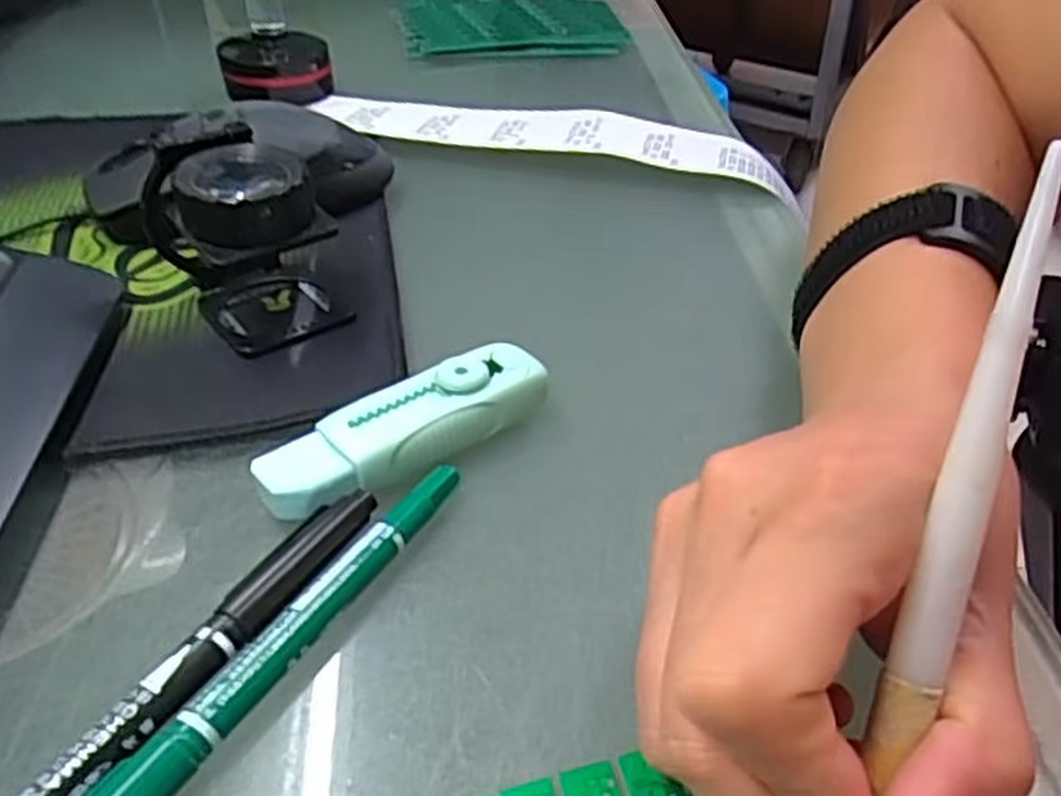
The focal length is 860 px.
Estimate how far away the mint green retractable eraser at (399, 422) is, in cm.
24.9
